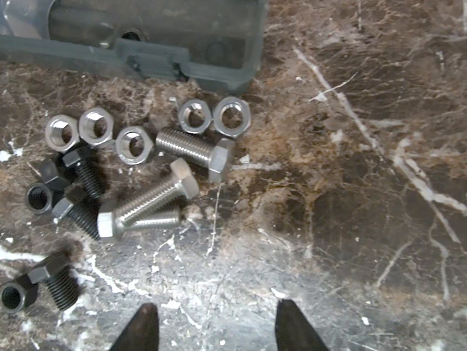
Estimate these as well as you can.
1. Would the gripper's fingertips need to travel more than 62 mm in a straight line to reach the short black hex-head bolt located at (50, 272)?
Yes
2. Horizontally, is the gripper to the left or right of the black nut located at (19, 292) in the frame?
Right
